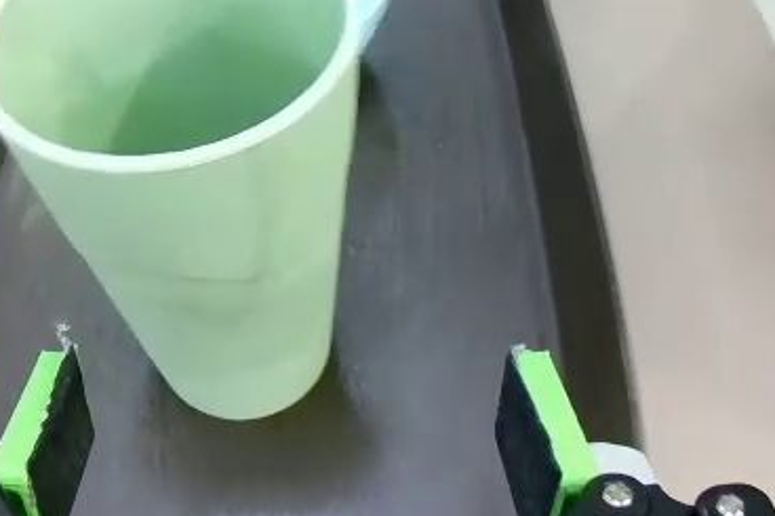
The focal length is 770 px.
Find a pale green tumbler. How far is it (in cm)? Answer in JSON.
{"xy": [169, 62], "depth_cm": 21.5}
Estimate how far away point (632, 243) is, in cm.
30.7
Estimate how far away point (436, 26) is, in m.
0.40
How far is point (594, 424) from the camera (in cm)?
24.5
